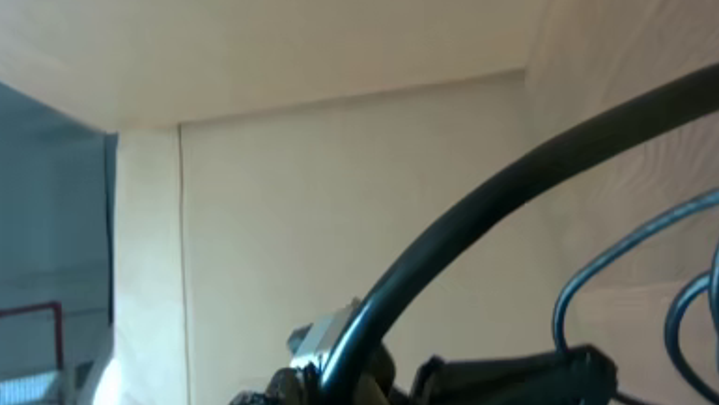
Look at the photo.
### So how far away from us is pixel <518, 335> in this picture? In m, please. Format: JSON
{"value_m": 1.050}

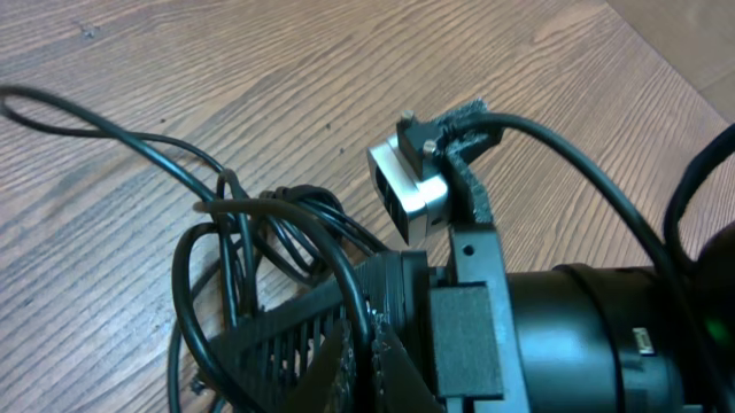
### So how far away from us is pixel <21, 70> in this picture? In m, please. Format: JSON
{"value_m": 0.253}

